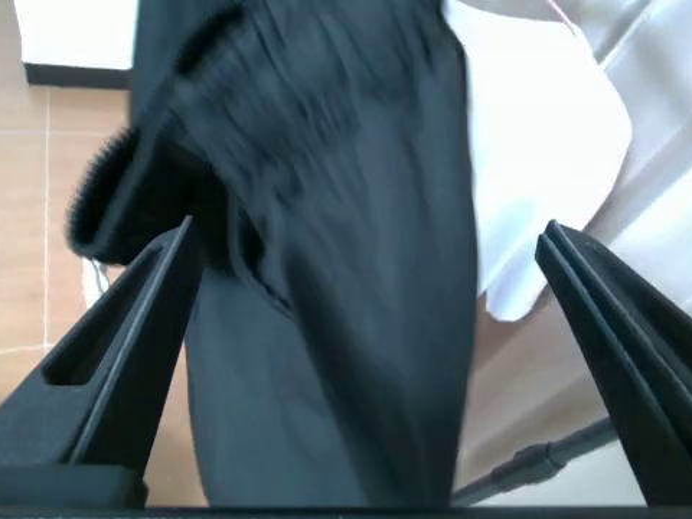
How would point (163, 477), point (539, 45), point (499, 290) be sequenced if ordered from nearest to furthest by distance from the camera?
point (539, 45) < point (499, 290) < point (163, 477)

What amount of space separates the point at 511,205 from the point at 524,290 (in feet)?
0.467

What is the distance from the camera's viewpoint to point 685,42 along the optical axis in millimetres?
547

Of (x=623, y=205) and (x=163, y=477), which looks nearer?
(x=623, y=205)

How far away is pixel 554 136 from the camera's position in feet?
1.931

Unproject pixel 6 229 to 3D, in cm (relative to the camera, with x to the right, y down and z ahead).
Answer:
(-95.1, -8.3, 127.0)

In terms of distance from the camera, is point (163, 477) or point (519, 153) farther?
point (163, 477)

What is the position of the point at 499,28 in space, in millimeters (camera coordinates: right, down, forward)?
(166, -252, 507)

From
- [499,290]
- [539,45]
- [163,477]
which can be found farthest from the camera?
[163,477]

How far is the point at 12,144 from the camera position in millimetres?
1443

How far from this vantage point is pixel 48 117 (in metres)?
1.564

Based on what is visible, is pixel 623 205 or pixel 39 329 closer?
pixel 623 205

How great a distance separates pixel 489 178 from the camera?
2.048ft

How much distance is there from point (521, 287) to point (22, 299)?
1.199m

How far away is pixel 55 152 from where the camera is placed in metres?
1.487

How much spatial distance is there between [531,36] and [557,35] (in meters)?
0.027

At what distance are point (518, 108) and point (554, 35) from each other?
9.1 centimetres

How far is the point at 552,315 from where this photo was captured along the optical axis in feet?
2.507

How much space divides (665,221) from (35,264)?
4.628 ft

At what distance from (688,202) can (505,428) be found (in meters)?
0.583

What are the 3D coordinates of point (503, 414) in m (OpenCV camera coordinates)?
(0.319, 0.314, 0.950)

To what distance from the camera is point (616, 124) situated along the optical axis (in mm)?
571

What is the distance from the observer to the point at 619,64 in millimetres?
624
